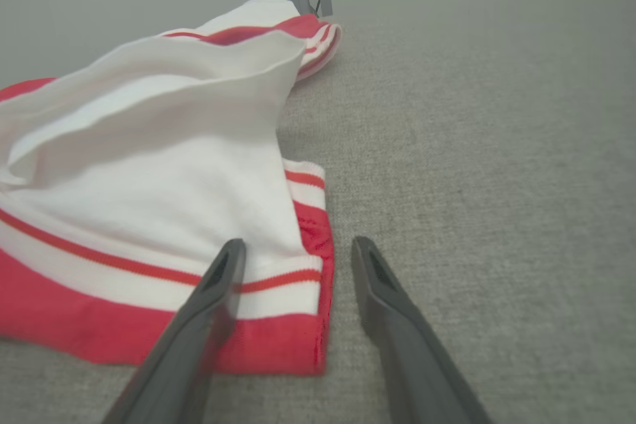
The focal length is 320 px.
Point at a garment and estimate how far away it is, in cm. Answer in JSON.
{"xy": [60, 227], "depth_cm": 10.8}
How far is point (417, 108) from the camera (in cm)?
13.7
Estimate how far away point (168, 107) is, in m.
0.104
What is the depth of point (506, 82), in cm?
13.6
